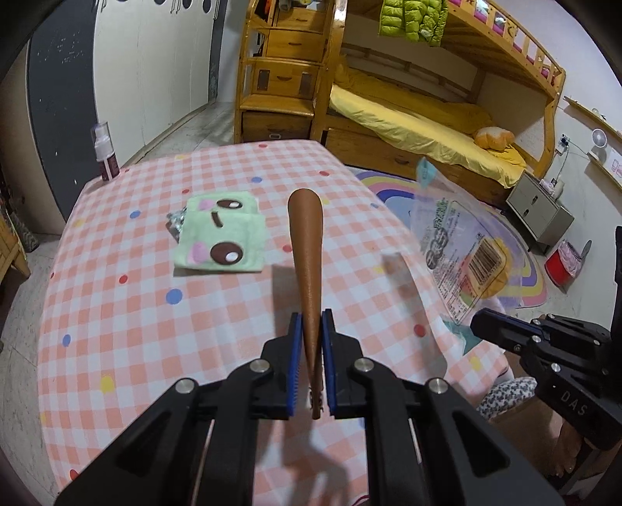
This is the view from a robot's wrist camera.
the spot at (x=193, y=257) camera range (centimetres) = 18.7
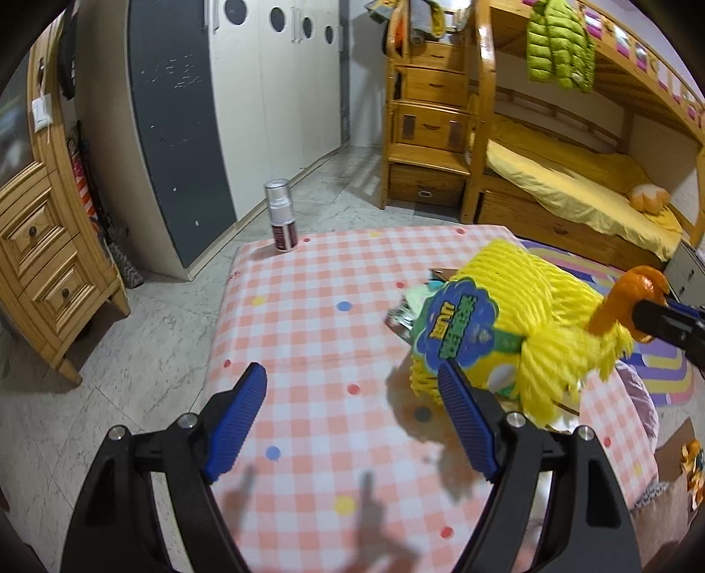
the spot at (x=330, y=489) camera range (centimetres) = 15.9
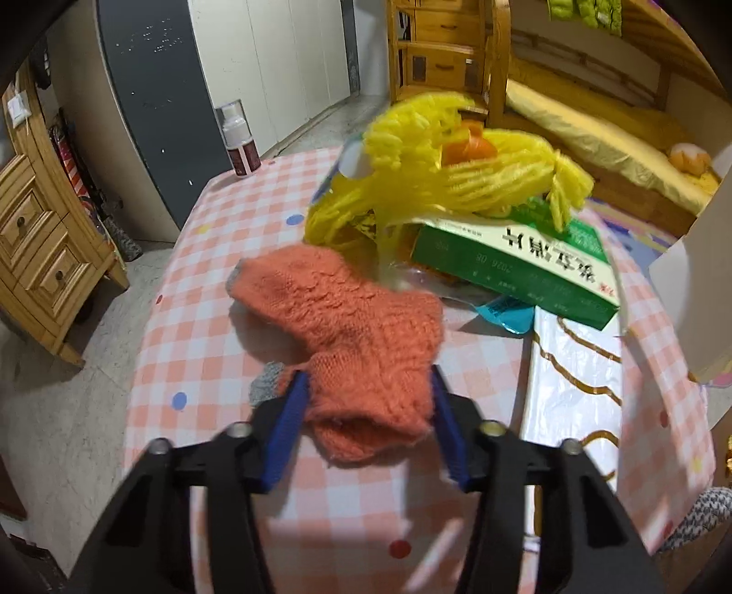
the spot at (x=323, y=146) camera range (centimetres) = 133.0
